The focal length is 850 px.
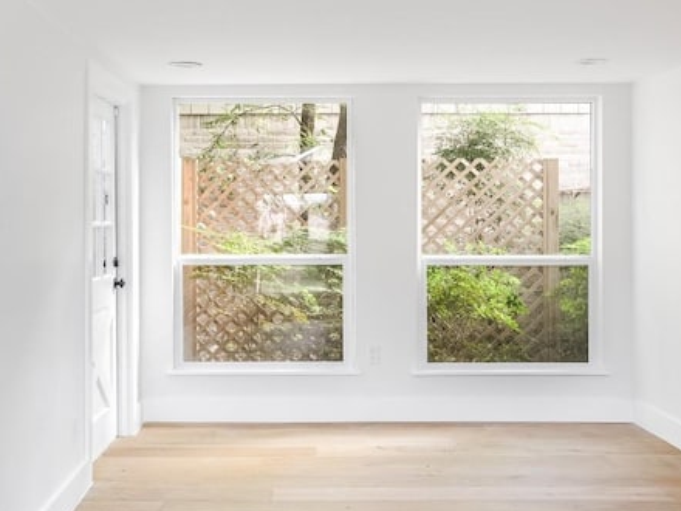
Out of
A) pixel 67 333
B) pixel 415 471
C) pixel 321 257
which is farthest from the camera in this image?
pixel 321 257

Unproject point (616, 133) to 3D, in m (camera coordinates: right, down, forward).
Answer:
(1.80, -0.80, 5.68)

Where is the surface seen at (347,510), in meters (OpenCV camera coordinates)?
(0.03, 1.17, 3.98)

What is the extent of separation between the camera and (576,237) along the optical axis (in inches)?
228

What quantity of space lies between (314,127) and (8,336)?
3033 mm

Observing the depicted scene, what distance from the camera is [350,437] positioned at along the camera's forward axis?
17.3 feet

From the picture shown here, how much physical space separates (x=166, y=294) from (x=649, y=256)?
3099 millimetres

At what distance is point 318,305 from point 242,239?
68 cm

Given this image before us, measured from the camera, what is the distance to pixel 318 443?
5.12m

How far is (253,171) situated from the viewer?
18.6 feet

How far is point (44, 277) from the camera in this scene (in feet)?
11.4

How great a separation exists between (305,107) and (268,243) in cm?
94

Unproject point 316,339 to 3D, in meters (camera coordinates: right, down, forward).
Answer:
(-0.16, 0.56, 5.73)

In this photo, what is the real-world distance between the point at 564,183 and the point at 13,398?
3.91 meters

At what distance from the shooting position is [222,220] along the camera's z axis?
5.68 m

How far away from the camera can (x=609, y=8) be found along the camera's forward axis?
3.59m

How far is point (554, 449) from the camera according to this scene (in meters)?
5.05

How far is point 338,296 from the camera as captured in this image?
5723mm

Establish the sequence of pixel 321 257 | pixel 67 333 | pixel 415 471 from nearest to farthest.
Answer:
pixel 67 333, pixel 415 471, pixel 321 257

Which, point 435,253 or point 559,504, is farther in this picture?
point 435,253

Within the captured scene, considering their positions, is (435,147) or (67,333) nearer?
(67,333)

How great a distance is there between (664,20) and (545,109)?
1896mm

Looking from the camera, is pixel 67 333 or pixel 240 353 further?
pixel 240 353
